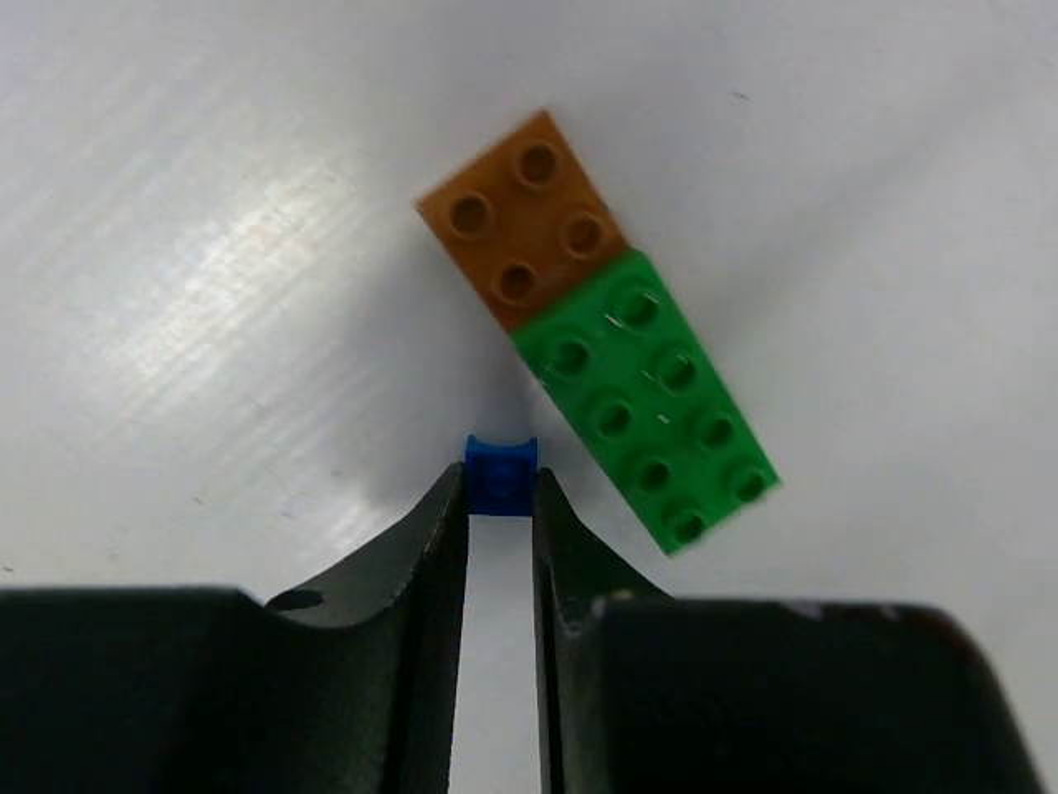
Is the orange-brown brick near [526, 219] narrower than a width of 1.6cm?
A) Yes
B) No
B
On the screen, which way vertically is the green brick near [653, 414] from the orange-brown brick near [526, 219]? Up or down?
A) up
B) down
B
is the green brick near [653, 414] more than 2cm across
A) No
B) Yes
B
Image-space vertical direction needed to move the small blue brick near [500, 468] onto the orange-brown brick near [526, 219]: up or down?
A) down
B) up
B
